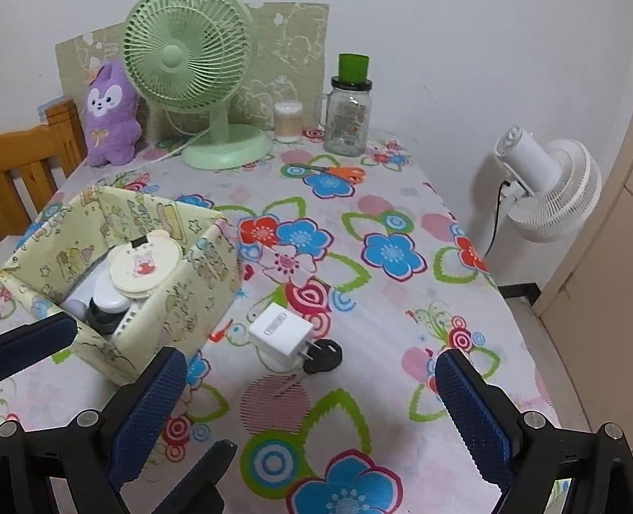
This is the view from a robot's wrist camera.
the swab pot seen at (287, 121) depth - 57.1 centimeters
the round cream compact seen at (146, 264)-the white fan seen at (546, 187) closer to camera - The round cream compact
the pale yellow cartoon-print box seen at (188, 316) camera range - 23.5 centimeters
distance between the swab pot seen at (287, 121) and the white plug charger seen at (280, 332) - 44.4 centimeters
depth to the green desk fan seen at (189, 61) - 34.9 centimeters
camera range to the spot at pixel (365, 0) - 47.5 centimeters
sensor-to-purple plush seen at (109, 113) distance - 47.2 centimeters
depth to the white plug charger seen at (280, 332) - 26.7 centimeters
